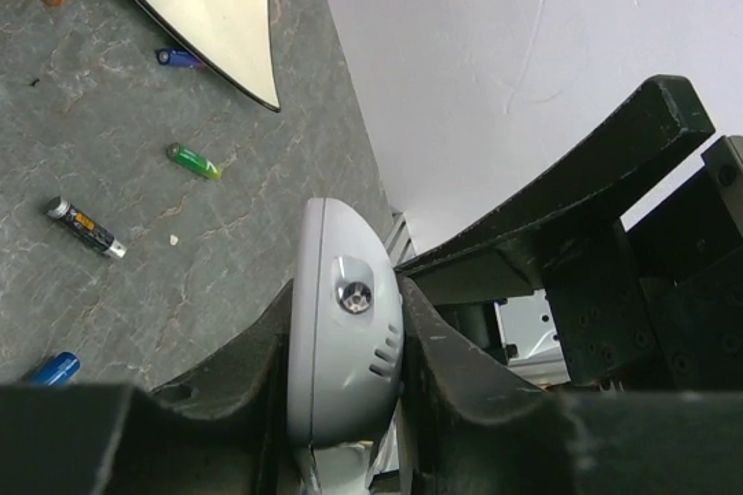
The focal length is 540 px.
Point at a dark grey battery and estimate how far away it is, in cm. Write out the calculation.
Pixel: (99, 238)
Edge pixels: (49, 202), (123, 255)
Size in the image = √((123 - 49)² + (255 - 202)²) = 91 px
Real size ≈ 4.2 cm
Depth = focal length · real size / size in the image = 540 · 4.2 / 91 = 24.9 cm
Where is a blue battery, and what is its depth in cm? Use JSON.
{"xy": [59, 369], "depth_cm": 22.0}
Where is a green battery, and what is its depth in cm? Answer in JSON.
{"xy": [176, 151], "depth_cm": 32.8}
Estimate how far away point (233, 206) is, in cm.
38.7
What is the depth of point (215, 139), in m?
0.382
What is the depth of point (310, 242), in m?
0.096
